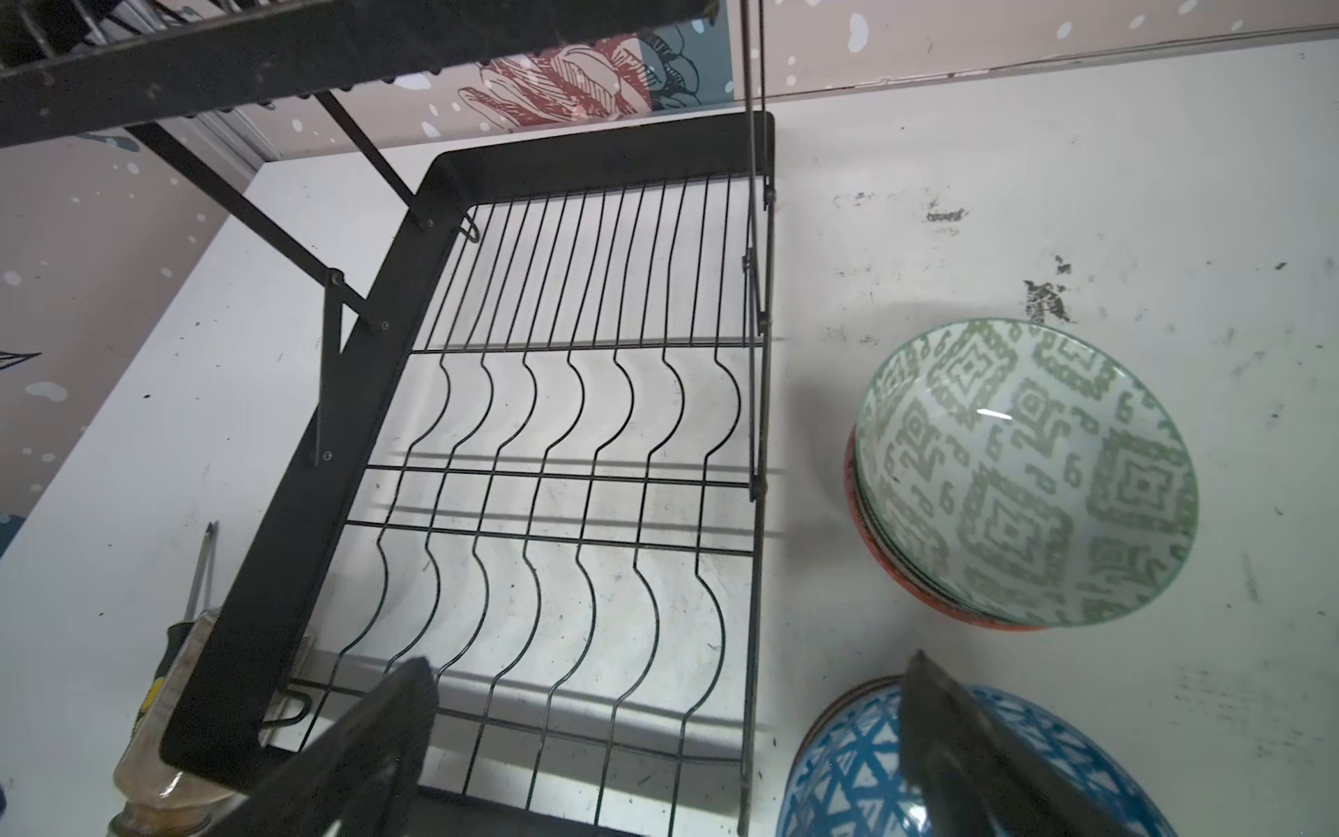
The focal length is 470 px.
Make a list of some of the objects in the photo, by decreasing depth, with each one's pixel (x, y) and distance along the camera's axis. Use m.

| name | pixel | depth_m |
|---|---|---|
| black dish rack | [529, 464] | 0.319 |
| clear plastic bottle | [164, 800] | 0.251 |
| green patterned bowl | [1019, 468] | 0.223 |
| orange bowl | [886, 554] | 0.205 |
| blue patterned bowl | [846, 780] | 0.148 |

